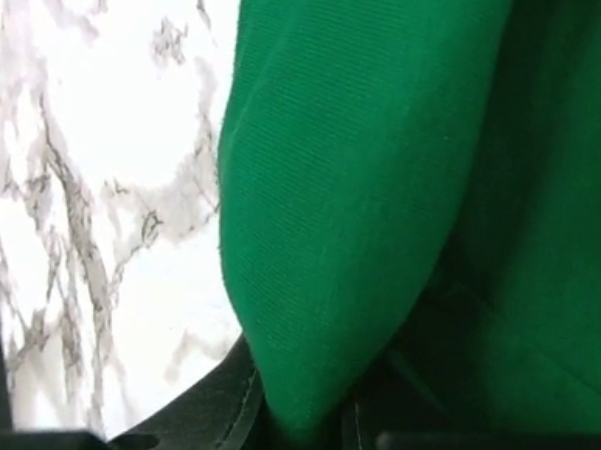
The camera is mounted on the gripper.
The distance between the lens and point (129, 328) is 22.8 centimetres.
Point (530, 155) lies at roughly 11.0 centimetres from the camera.
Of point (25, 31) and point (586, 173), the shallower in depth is point (586, 173).
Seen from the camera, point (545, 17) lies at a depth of 10.6 centimetres.
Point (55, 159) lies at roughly 24.7 centimetres from the camera.
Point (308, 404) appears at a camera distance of 9.3 centimetres.
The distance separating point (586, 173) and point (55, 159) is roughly 20.6 centimetres.
